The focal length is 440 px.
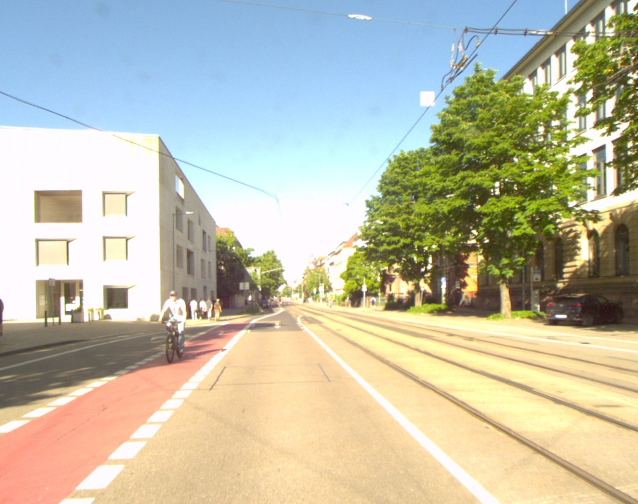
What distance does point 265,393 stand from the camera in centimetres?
767

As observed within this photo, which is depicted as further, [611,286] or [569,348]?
[611,286]

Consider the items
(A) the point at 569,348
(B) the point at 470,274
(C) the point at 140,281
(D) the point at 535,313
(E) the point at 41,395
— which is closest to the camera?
(E) the point at 41,395

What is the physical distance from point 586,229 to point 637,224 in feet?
13.1

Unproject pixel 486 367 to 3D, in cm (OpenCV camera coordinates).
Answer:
(380, 267, 1019)

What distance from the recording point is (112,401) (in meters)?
7.13

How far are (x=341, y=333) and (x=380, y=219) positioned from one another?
867 inches

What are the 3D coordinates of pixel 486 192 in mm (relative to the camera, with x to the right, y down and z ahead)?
(9587, -3298, 27028)

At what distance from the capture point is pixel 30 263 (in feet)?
102

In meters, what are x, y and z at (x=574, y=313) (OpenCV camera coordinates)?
(11.76, 2.96, 21.19)

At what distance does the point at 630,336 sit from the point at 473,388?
13.1 metres

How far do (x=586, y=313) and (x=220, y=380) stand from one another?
18818 mm

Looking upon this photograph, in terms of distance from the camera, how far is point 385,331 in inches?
799

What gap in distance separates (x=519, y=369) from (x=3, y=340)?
1862 cm

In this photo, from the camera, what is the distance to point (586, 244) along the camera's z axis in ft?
96.6

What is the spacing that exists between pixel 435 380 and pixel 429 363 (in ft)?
7.11

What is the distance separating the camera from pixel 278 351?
1350cm

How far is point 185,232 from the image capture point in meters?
41.0

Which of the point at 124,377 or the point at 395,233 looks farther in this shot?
the point at 395,233

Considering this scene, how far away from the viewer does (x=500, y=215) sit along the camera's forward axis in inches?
988

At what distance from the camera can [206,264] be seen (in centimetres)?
5260

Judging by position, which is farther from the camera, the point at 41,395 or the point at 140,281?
the point at 140,281

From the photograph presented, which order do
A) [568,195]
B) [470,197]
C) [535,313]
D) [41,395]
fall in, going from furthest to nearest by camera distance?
[535,313] → [470,197] → [568,195] → [41,395]
